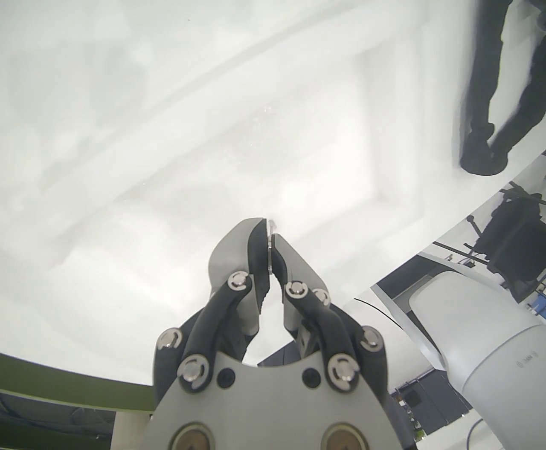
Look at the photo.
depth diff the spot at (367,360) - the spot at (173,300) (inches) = -5
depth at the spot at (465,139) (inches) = 8
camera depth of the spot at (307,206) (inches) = 7
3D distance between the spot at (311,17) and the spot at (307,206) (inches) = 5
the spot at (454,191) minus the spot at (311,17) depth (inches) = 6
